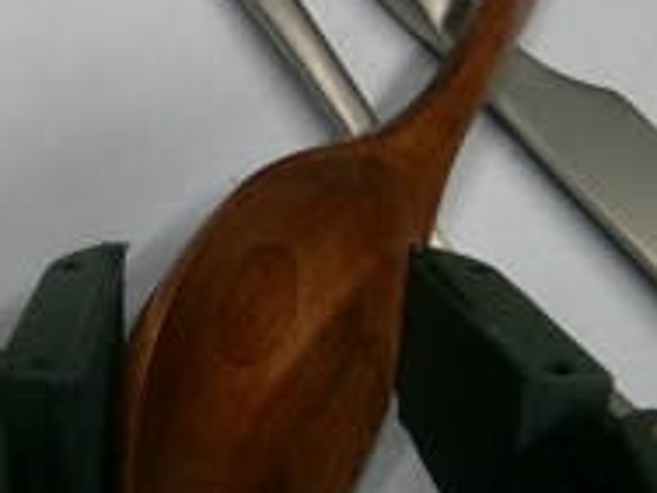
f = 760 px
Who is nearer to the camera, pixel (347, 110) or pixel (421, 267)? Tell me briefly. Pixel (421, 267), I think.
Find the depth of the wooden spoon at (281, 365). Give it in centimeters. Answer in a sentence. That's 9.0cm.
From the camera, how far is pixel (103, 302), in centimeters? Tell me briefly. 8.1cm or so.
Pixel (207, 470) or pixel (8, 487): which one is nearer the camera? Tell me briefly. Closer: pixel (8, 487)
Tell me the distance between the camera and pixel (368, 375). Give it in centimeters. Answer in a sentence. It's about 9.6cm away.
